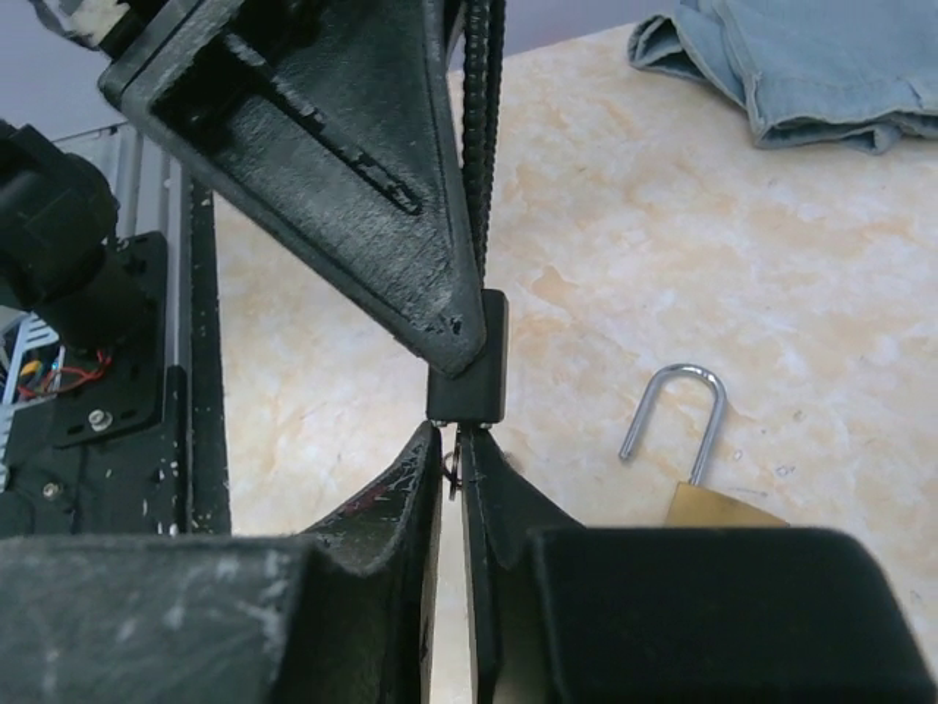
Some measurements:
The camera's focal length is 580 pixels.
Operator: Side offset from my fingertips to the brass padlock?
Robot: right: 12.3 cm
